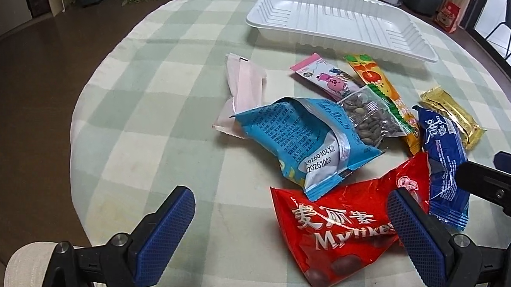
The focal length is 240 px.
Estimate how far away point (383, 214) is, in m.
0.141
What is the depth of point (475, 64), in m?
0.419
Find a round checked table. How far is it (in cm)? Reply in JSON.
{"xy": [150, 91], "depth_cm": 23.7}
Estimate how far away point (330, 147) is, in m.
0.163
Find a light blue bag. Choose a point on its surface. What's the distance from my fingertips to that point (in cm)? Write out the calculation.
Where the fingertips would meet: pixel (290, 181), depth ≈ 13.1 cm
Light blue bag: pixel (298, 137), depth ≈ 18.1 cm
Forward = object depth − fingertip depth = 18.1 − 13.1 = 5.0 cm
Right of the fingertips ≈ 0.6 cm
Down from the fingertips ≈ -2.1 cm
Distance = √(forward² + right² + down²) = √(5.0² + 0.6² + (-2.1)²) = 5.5 cm
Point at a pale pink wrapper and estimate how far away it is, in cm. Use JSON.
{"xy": [243, 91], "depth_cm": 22.7}
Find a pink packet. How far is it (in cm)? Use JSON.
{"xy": [326, 75], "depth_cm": 27.3}
